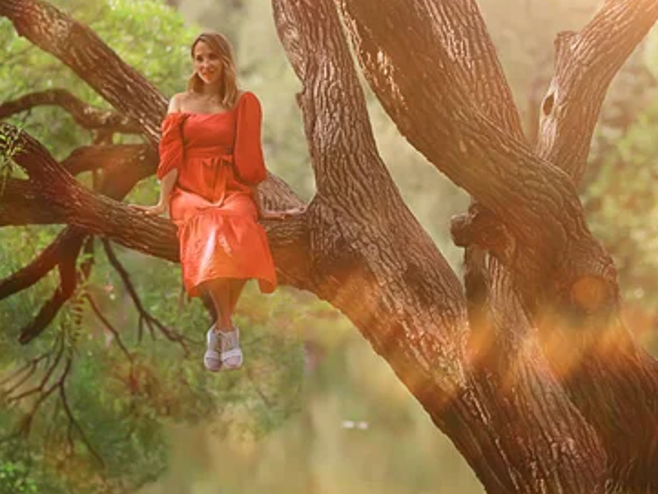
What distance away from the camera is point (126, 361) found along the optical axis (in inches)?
956

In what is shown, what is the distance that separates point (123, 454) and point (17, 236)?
3.10 meters

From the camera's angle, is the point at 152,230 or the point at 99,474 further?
the point at 99,474

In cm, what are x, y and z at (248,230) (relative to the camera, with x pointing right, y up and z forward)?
(-33, 7, 1241)

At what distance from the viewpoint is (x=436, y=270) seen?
13647 millimetres

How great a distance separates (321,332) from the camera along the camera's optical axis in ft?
210

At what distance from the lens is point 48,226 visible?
2332 centimetres

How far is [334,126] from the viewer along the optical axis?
1408cm

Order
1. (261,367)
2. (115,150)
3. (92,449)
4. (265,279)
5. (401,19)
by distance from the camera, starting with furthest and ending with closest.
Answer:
(261,367)
(92,449)
(115,150)
(265,279)
(401,19)

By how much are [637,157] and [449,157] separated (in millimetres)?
36826

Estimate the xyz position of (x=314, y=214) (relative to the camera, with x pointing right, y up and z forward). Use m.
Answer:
(-0.07, 0.15, 13.76)

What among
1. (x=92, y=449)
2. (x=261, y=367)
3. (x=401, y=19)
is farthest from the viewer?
(x=261, y=367)

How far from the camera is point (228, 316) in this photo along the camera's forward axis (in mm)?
12530

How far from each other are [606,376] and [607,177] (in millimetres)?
36730

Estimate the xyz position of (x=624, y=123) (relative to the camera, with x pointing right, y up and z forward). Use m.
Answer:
(4.88, 2.05, 50.13)

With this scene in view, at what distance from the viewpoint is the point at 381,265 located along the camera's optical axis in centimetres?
1356

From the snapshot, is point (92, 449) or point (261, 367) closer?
point (92, 449)

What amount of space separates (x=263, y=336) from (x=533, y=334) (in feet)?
42.5

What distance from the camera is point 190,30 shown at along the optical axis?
2785 cm

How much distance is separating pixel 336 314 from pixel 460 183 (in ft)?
163

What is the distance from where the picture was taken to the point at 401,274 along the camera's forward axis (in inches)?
534

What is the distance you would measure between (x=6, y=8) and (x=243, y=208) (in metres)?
3.63

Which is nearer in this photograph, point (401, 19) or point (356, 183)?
point (401, 19)
